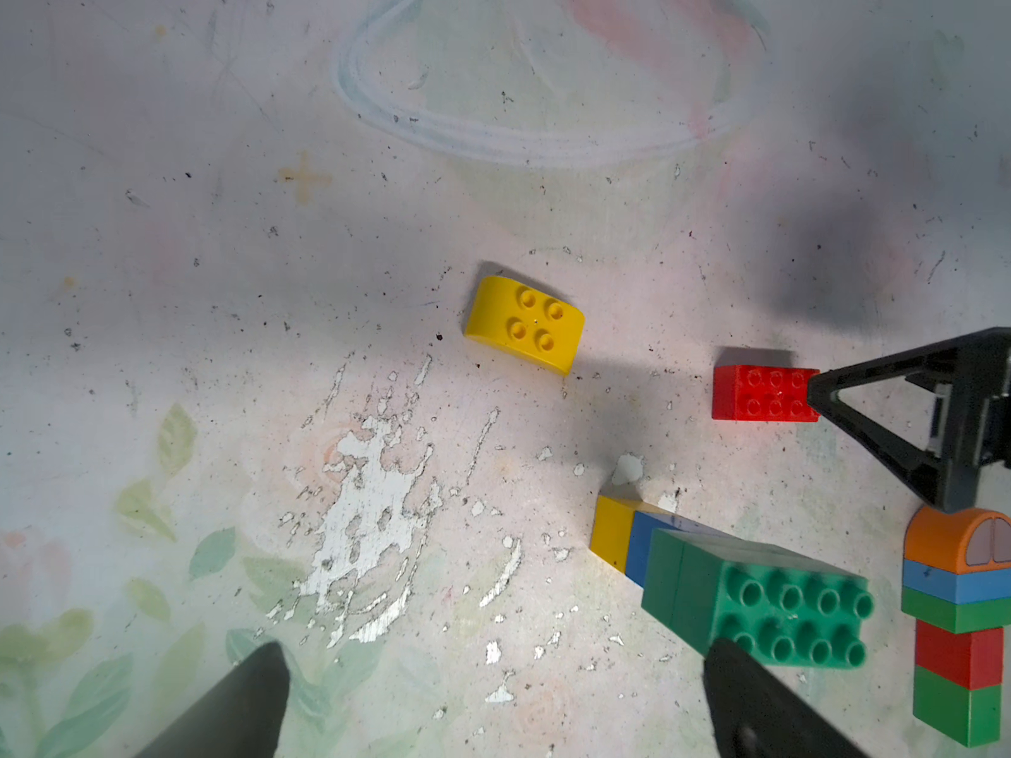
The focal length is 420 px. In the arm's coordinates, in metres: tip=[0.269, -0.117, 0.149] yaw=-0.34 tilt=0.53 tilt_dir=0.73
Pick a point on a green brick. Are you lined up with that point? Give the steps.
Green brick: pixel (756, 597)
Spot straight below the gripper: (426, 503)
Error right in the picture ≈ 0.091 m
Error up in the picture ≈ -0.009 m
Picture right, in the arm's axes = (cos(yaw), sin(yaw)) = (cos(-0.34), sin(-0.34)) = (0.943, -0.333)
Picture up, in the arm's axes = (-sin(yaw), cos(yaw)) = (0.333, 0.943)
Move = error right · picture right + error up · picture up = 0.091 · (0.943, -0.333) + (-0.009) · (0.333, 0.943) = (0.083, -0.039) m
New position = tip + move = (0.269, -0.117) + (0.083, -0.039) = (0.352, -0.156) m
Distance to move = √(0.083² + (-0.039)²) = 0.092 m
Lined up (within 0.02 m)? 0.092 ≥ 0.02, so no
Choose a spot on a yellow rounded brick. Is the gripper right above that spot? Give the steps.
Yellow rounded brick: pixel (525, 324)
Spot straight below the gripper: (426, 503)
Error right in the picture ≈ 0.048 m
Error up in the picture ≈ 0.087 m
Picture right, in the arm's axes = (cos(yaw), sin(yaw)) = (cos(-0.34), sin(-0.34)) = (0.943, -0.333)
Picture up, in the arm's axes = (-sin(yaw), cos(yaw)) = (0.333, 0.943)
Move = error right · picture right + error up · picture up = 0.048 · (0.943, -0.333) + 0.087 · (0.333, 0.943) = (0.074, 0.066) m
New position = tip + move = (0.269, -0.117) + (0.074, 0.066) = (0.343, -0.051) m
Distance to move = √(0.074² + 0.066²) = 0.099 m
Lined up (within 0.02 m)? 0.099 ≥ 0.02, so no
